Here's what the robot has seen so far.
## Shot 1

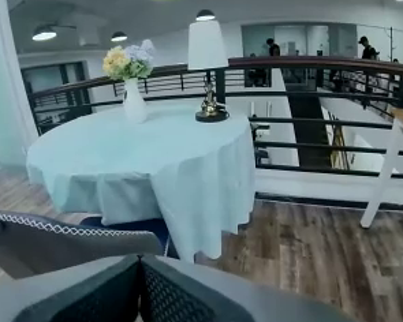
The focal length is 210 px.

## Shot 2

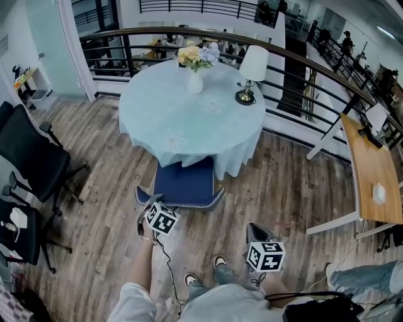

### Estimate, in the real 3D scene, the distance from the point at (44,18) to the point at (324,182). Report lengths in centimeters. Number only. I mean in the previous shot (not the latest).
572.0

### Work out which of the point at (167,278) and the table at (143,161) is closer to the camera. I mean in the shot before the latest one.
point at (167,278)

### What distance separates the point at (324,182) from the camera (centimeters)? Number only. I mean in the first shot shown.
161.7

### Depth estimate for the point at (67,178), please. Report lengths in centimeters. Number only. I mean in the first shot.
47.4

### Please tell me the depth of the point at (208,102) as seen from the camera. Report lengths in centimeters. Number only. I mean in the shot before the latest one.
85.2

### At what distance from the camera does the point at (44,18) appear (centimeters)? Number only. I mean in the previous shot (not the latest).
313.9

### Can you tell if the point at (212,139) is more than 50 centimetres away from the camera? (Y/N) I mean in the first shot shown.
Y

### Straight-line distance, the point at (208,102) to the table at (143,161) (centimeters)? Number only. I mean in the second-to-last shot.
44.1

